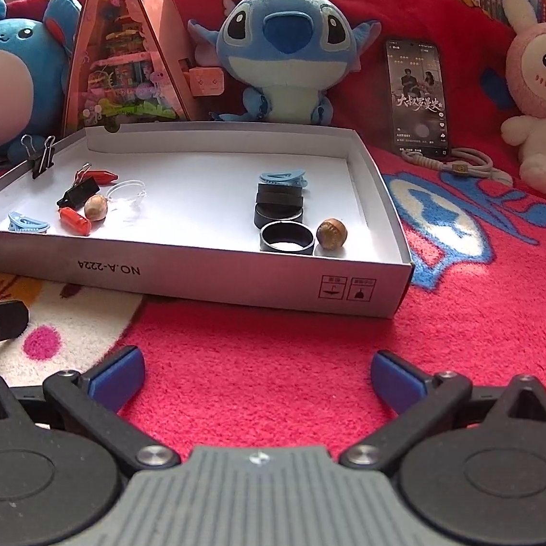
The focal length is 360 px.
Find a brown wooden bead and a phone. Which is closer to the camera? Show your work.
Brown wooden bead: at (330, 234), depth ≈ 21.7 cm
Phone: at (418, 108), depth ≈ 38.5 cm
Depths: 21.7 < 38.5
Closer: brown wooden bead
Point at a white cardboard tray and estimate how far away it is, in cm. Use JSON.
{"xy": [172, 249], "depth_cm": 16.6}
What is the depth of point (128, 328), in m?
0.168
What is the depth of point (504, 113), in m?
0.384
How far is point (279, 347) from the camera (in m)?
0.164
